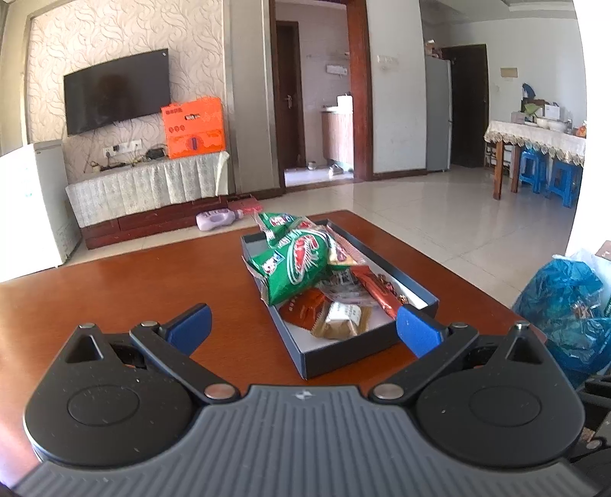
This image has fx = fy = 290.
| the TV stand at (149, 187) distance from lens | 168 cm |
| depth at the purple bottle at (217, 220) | 182 cm |
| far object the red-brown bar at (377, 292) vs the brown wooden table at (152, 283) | the brown wooden table |
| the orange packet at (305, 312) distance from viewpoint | 33 cm |
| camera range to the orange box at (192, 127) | 164 cm |
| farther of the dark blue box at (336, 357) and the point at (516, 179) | the point at (516, 179) |
